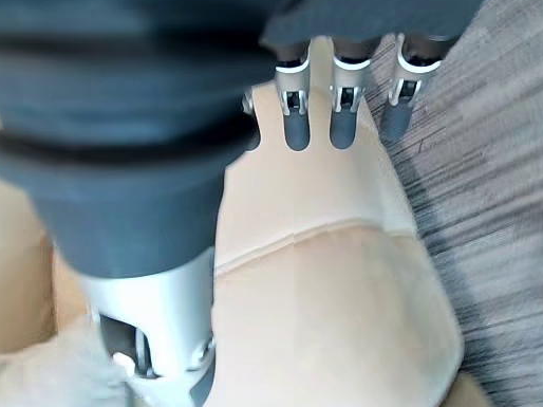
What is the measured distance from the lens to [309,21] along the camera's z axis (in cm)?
6.9

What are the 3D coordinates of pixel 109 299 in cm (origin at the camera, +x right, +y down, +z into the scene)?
(-3.8, 2.3, 7.9)

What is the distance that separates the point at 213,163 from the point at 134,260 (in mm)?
28

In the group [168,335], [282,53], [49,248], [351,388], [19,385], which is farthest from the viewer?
[49,248]

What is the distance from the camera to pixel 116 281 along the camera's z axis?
75mm

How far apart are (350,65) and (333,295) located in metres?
0.209

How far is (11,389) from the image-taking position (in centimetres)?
36.9

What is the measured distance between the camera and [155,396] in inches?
3.80

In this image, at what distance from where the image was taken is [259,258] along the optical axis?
0.321m

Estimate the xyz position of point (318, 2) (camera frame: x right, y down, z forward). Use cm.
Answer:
(0.9, -3.8, 6.5)

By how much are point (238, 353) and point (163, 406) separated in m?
0.238

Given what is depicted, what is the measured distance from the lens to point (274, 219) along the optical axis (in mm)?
322

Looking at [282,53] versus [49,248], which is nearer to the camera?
[282,53]

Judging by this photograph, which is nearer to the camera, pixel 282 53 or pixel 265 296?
pixel 282 53

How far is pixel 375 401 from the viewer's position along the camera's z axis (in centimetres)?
26.5

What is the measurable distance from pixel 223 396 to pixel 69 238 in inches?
12.79

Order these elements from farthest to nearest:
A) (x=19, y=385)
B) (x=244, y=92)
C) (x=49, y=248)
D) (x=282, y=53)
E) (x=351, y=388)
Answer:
(x=49, y=248) → (x=19, y=385) → (x=351, y=388) → (x=282, y=53) → (x=244, y=92)

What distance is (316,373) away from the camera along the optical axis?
0.280m

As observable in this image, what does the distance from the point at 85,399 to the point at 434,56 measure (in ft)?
1.398

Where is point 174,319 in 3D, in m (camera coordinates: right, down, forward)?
(-0.024, 0.029, 0.083)

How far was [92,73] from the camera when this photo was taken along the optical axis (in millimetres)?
44

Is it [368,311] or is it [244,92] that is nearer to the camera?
[244,92]
